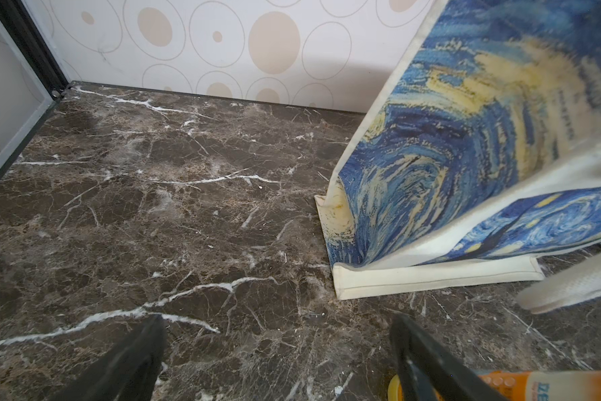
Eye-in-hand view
> How far is the big yellow bottle in front of your fingers, counting only the direction they point?
roughly 1.0 centimeters
> Using the camera on the wrist, should the hand be nudged up or down to point right at the big yellow bottle?
down
> how far sideways is the big yellow bottle from the tool tip
right by 15.0 centimeters
